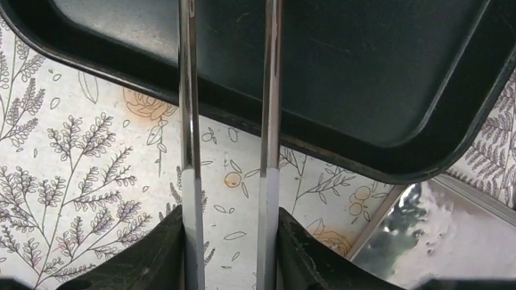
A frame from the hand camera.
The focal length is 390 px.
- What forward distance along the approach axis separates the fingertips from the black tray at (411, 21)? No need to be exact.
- 10 cm
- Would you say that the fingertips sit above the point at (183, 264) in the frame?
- yes
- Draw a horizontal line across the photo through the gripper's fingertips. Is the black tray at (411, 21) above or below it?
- above
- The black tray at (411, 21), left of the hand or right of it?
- right
